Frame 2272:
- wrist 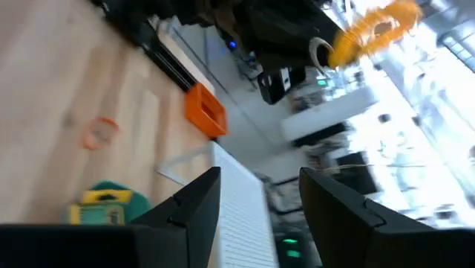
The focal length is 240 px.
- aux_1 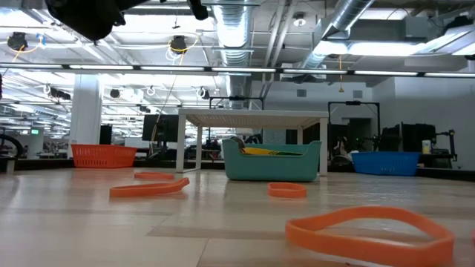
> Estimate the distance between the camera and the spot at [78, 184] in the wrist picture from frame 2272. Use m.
0.328
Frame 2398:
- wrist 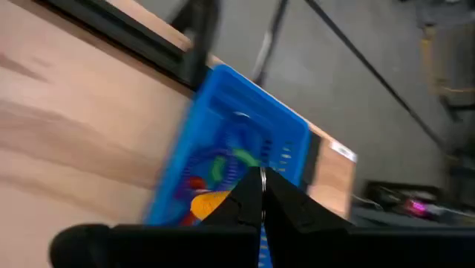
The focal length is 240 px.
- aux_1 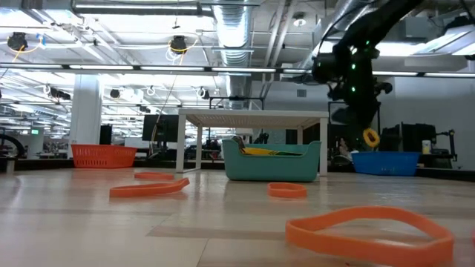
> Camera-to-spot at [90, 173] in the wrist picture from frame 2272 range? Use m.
0.351
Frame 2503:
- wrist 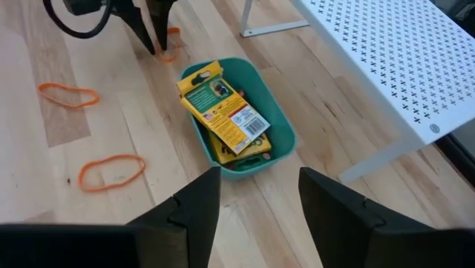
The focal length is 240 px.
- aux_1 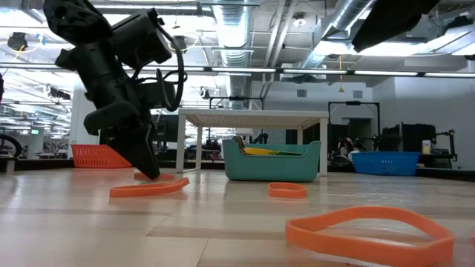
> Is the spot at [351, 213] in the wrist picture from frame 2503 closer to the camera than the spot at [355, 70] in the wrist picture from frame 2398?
Yes.
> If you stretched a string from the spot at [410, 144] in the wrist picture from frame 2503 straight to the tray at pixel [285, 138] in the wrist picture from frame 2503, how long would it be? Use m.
0.127
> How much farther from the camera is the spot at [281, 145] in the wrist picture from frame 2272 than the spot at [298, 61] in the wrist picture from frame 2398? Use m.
3.395
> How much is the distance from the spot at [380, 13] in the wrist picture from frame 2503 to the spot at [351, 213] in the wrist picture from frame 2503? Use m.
0.345
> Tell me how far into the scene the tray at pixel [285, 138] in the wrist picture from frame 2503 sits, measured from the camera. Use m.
0.300
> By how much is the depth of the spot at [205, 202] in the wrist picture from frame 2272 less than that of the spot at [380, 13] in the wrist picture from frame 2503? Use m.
0.237
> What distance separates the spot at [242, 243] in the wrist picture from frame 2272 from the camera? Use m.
0.393
